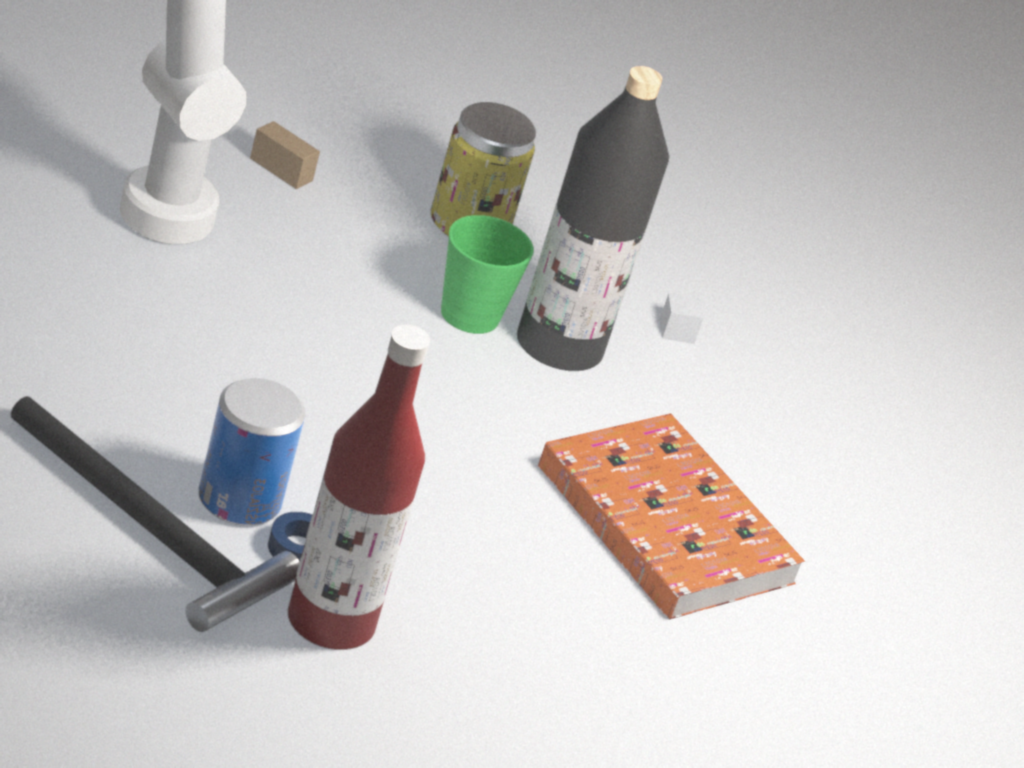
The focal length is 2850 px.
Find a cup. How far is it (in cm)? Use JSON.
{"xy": [482, 271], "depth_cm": 268.8}
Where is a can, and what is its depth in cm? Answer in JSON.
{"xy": [251, 451], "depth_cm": 239.2}
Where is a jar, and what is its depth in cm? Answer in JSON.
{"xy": [484, 165], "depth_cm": 279.9}
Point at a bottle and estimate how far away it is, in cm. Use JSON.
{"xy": [363, 507], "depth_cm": 226.1}
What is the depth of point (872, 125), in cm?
324.7
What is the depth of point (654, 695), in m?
2.406
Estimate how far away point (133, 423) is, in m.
2.518
